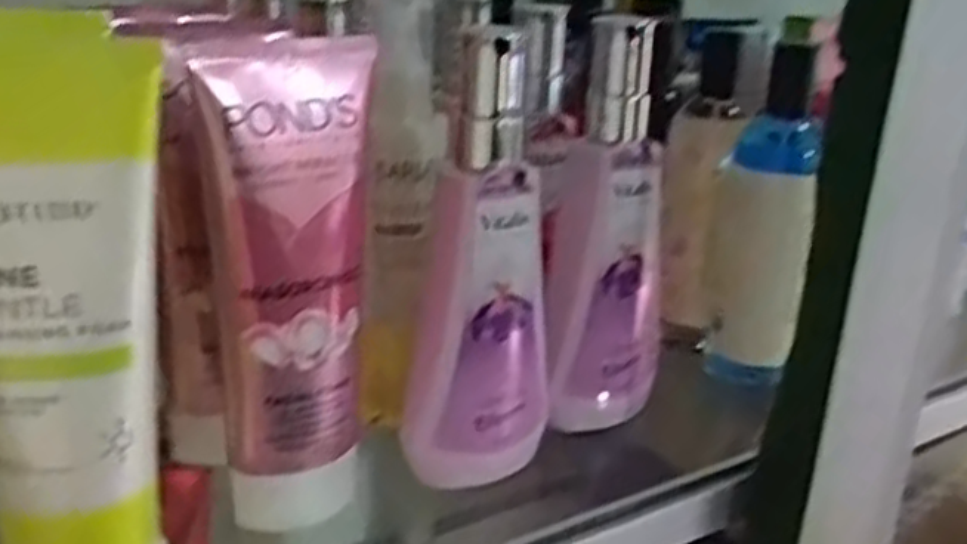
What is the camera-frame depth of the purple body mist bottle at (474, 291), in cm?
33.6
